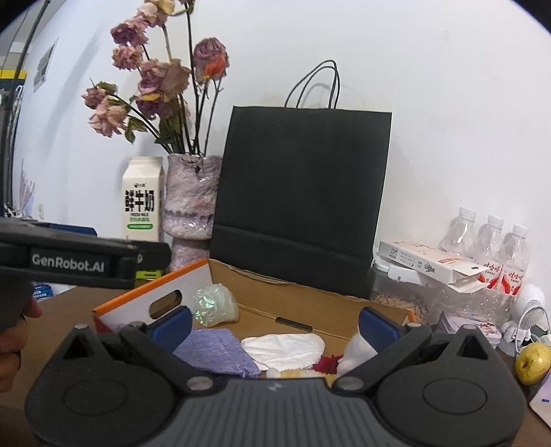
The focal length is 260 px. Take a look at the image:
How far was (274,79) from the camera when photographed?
1.384ft

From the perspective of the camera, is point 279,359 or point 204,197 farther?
point 204,197

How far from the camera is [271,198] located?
36.6 cm

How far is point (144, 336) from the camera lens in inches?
2.96

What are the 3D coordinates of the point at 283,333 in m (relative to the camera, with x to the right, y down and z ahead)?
(0.010, 0.123, 0.357)

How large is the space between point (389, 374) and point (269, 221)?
324mm

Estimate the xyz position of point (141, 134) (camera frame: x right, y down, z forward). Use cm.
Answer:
(-36.4, -30.8, 57.2)

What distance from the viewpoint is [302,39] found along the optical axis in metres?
0.379

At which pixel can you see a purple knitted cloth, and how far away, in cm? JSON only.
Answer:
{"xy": [217, 351], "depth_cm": 26.5}

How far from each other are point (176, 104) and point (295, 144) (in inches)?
7.90

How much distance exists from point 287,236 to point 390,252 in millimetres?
149

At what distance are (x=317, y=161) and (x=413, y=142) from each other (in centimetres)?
19.1

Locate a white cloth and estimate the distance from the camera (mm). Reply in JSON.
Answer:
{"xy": [286, 347], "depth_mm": 303}

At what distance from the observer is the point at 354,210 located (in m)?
0.318

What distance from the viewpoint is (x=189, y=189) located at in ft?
1.303

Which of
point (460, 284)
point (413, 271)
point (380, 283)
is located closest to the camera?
point (460, 284)

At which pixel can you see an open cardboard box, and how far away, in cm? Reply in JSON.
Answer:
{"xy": [303, 292], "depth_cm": 36.0}

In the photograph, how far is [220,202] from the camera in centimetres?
39.9

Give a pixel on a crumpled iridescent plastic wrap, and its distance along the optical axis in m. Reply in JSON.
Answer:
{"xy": [214, 306], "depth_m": 0.326}

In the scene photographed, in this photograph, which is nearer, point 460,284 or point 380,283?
point 460,284

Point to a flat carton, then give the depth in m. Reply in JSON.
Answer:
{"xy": [427, 265], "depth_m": 0.285}

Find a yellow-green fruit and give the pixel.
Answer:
[534,363]

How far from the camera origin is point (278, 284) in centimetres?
37.2
